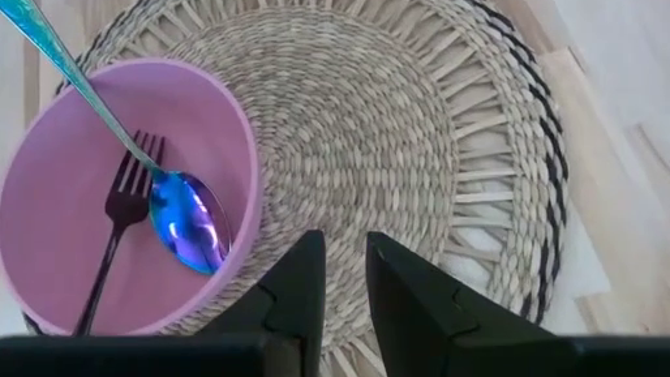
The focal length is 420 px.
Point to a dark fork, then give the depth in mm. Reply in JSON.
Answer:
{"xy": [120, 221], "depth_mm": 241}

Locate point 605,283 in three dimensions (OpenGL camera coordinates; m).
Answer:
(0.147, -0.052, -0.239)

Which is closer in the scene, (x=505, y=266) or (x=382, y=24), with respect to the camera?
(x=505, y=266)

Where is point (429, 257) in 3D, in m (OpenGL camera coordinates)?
(0.055, -0.040, -0.252)

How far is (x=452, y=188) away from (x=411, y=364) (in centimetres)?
19.7

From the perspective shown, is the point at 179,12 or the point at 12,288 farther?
the point at 179,12

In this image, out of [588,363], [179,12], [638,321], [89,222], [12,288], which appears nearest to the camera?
[588,363]

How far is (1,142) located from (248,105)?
0.21m

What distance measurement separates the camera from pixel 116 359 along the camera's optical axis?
3.4 centimetres

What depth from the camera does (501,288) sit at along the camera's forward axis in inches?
9.47

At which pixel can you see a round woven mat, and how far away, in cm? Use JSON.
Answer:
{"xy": [408, 108], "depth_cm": 28.0}

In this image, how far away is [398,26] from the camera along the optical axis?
302 mm

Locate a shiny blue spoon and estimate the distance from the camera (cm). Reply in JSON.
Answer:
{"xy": [181, 221], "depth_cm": 24.3}

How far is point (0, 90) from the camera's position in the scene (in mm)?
340

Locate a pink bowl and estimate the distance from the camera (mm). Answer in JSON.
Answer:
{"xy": [58, 200], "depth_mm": 244}

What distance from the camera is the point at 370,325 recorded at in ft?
0.80

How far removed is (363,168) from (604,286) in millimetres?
148

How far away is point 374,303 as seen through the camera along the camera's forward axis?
0.10 metres

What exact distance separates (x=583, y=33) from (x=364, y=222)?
0.631 feet

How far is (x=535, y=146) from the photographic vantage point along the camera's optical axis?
26.3cm

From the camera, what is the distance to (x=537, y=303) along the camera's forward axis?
0.776 ft
